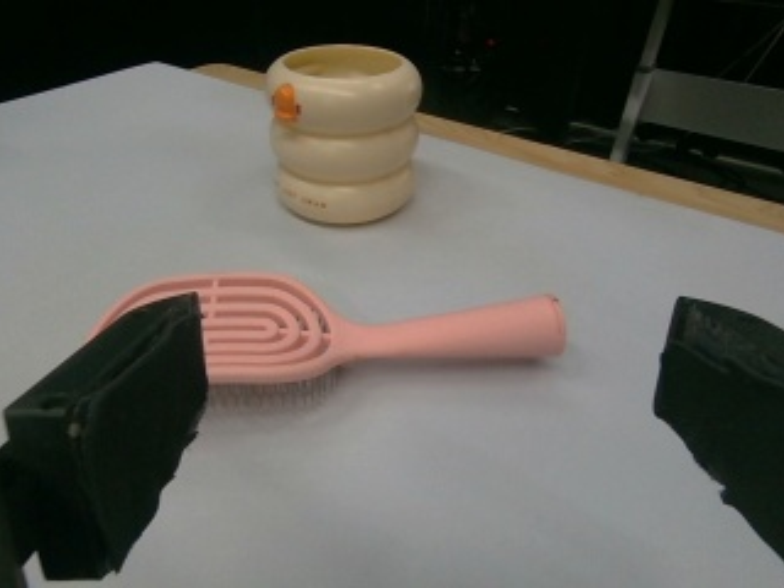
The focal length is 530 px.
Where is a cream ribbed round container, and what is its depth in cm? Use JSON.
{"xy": [344, 89], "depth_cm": 31.2}
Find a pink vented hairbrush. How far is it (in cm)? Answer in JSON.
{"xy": [280, 339], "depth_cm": 24.1}
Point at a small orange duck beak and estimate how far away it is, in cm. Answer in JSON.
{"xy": [285, 106], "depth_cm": 31.9}
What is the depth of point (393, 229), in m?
0.368
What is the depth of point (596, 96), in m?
1.721
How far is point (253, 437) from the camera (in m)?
0.232
